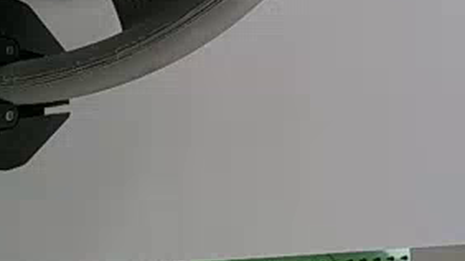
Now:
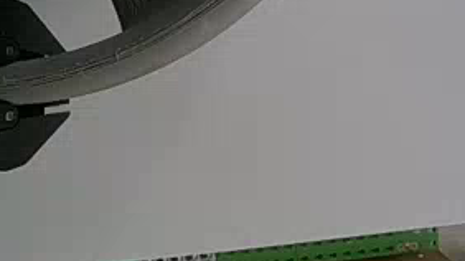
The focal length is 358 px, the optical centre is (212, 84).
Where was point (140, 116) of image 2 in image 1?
[142, 148]
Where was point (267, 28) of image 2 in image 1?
[242, 88]
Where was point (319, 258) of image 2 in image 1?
out of view
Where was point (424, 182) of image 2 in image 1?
[357, 213]
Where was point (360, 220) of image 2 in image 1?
[307, 241]
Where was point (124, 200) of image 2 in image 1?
[124, 214]
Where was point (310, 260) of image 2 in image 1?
out of view
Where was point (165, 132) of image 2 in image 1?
[160, 162]
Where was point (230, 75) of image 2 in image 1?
[212, 121]
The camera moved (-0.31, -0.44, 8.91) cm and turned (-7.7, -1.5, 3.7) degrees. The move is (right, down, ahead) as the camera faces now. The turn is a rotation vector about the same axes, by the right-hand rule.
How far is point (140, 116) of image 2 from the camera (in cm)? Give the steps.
In image 1: (142, 148)
Lens distortion: small
Corrected for the turn = (142, 148) rotated by (7.7, 1.5, -3.7) degrees = (155, 103)
Parallax in x = 155 - 140 = 15 px
Pixels from centre = 155 - 212 = -57 px
Depth = (focal length * move right - pixels from centre * move ahead) / parallax = (358 * (-0.31) - (-57) * 8.91) / 15 = (-110.98 - (-507.87)) / 15 = 396.89 / 15 = 26.5 cm
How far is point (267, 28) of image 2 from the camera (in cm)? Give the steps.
In image 1: (242, 88)
Lens distortion: small
Corrected for the turn = (242, 88) rotated by (7.7, 1.5, -3.7) degrees = (250, 37)
Parallax in x = 250 - 267 = -17 px
Pixels from centre = 250 - 212 = 38 px
Depth = (focal length * move right - pixels from centre * move ahead) / parallax = (358 * (-0.31) - 38 * 8.91) / (-17) = (-110.98 - 338.58) / (-17) = -449.56 / (-17) = 26.4 cm
